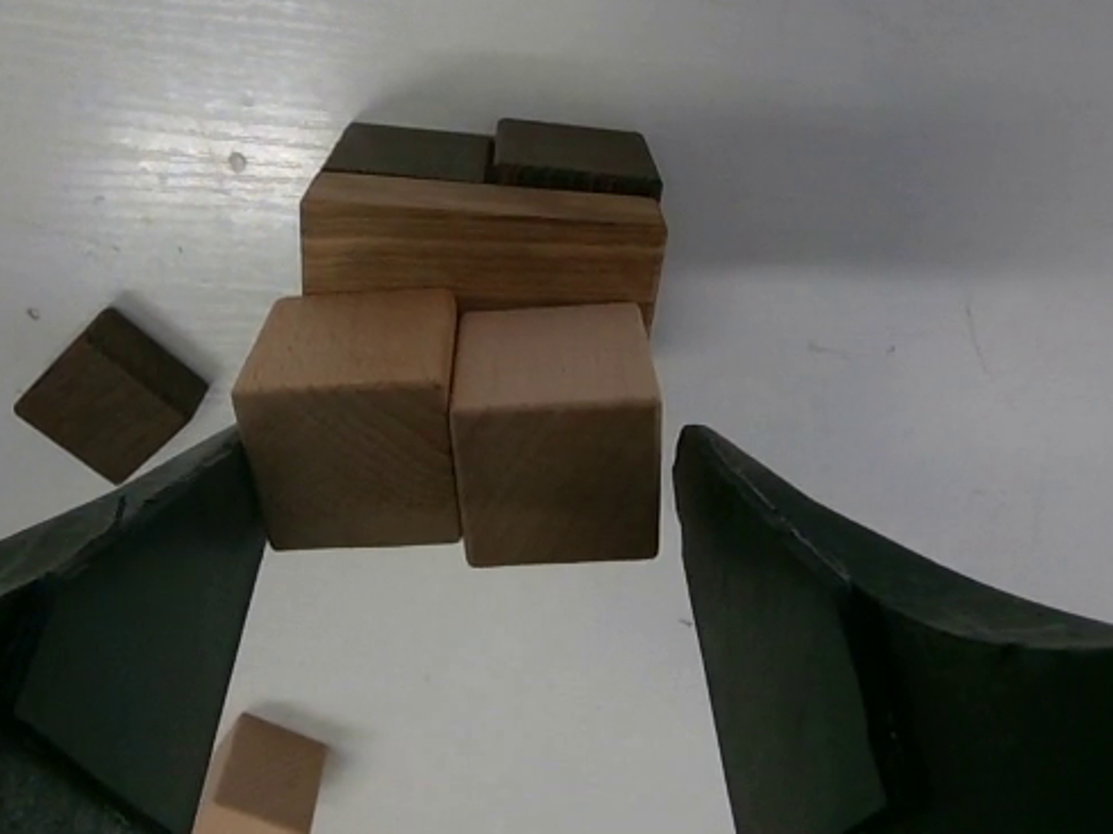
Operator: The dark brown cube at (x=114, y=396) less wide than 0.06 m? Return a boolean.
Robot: true
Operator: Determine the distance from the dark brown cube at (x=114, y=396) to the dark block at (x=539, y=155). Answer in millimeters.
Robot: 109 mm
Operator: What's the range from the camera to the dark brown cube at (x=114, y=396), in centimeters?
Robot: 19.6 cm
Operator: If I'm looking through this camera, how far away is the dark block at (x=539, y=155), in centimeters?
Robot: 15.9 cm
